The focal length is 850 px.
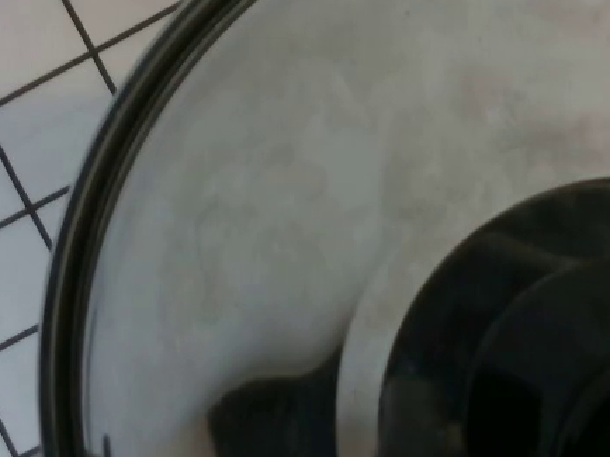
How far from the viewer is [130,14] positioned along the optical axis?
0.35 metres

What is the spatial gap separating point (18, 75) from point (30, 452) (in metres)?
0.15

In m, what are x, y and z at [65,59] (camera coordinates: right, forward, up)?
(-0.097, 0.350, 0.069)

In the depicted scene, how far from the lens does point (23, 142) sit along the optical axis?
35.1 centimetres

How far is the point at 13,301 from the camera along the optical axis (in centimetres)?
34.9

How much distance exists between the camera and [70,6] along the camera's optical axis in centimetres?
34.8

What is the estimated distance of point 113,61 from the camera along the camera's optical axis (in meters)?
0.35

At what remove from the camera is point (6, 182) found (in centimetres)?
35.1

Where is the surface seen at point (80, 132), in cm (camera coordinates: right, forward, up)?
(-9.1, 34.8, 3.9)

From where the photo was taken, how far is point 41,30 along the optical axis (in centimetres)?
35.1

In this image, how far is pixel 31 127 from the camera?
1.150 feet
